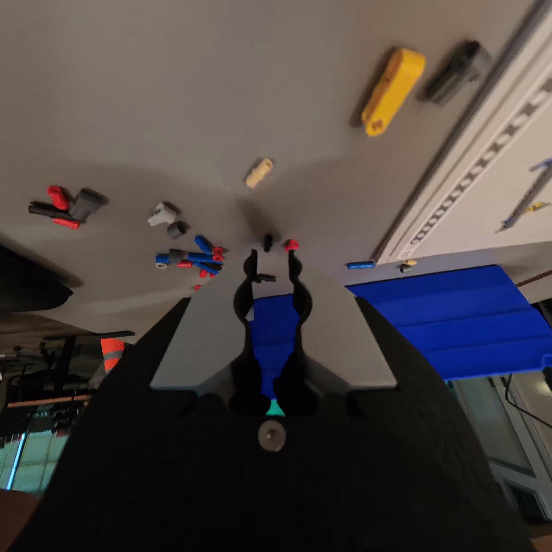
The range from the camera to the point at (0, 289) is 140 millimetres.
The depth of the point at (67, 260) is 156 millimetres.
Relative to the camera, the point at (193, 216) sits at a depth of 131 millimetres.
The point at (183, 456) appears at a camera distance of 46 millimetres.
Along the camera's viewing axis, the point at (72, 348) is 2662 millimetres out.
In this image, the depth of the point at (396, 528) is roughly 38 millimetres.
